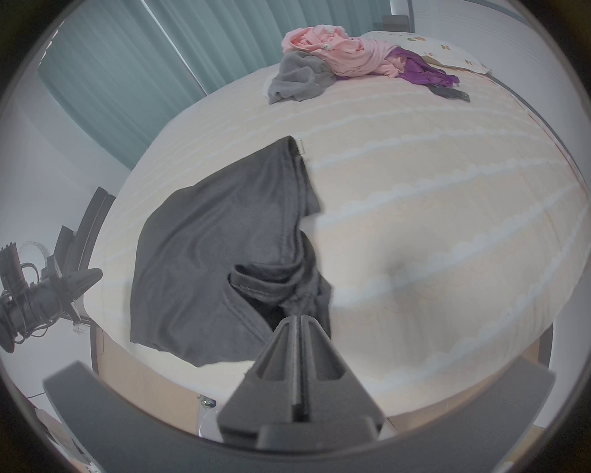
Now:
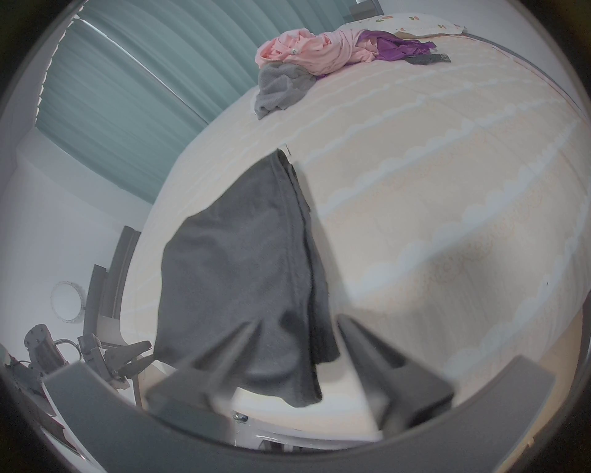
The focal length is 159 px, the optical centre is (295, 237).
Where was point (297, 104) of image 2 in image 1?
[314, 100]
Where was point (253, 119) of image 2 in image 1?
[263, 102]
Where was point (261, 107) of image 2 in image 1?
[277, 93]
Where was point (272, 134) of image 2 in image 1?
[285, 124]
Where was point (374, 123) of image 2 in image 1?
[391, 144]
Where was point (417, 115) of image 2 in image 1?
[431, 149]
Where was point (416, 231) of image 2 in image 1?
[414, 255]
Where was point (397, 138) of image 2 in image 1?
[410, 165]
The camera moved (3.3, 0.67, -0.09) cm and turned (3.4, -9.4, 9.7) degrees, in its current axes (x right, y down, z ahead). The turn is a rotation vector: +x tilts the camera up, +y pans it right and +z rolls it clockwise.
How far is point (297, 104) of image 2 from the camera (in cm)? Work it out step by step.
Match in image 1: (314, 100)
Lens distortion: too large to triangulate
Depth by eye ~ 27.9 cm
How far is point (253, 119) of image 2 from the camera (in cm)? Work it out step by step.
Match in image 1: (263, 102)
Lens distortion: too large to triangulate
Depth by eye ~ 37.9 cm
